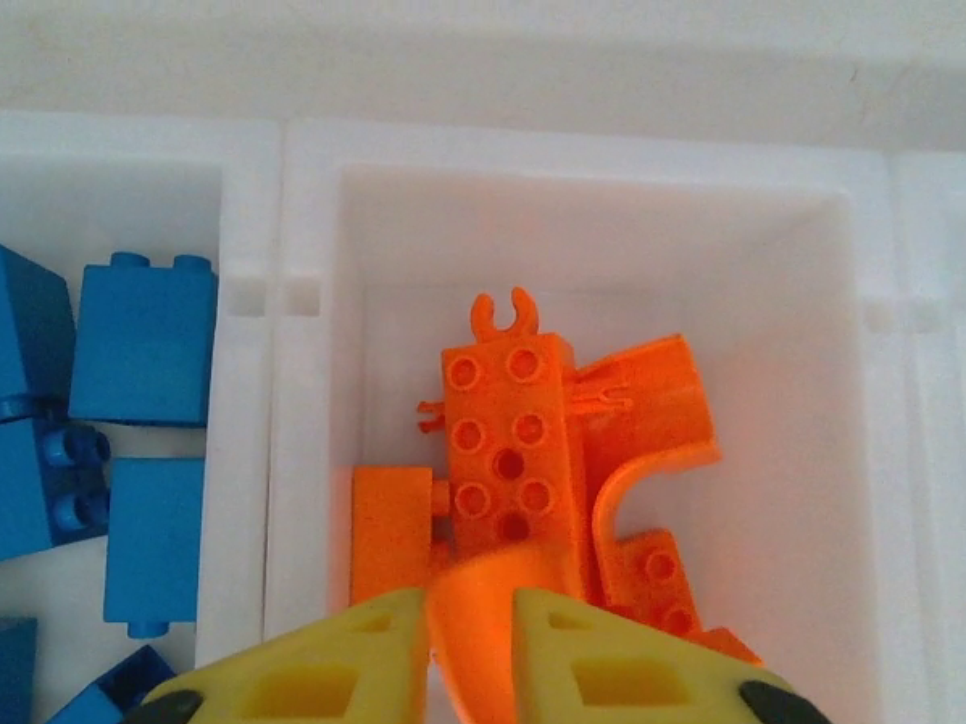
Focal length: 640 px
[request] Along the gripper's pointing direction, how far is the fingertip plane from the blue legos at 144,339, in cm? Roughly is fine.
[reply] 7 cm
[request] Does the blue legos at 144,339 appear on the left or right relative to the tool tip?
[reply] left
